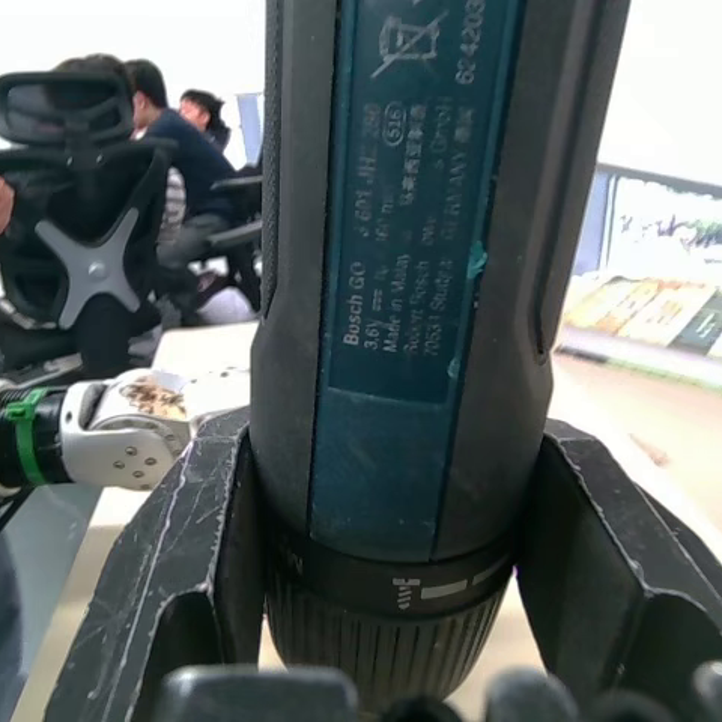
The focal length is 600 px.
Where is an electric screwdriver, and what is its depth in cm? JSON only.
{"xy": [429, 151], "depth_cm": 5.7}
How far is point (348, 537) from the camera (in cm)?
7.0
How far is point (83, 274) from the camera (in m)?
1.468
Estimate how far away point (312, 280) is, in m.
0.061
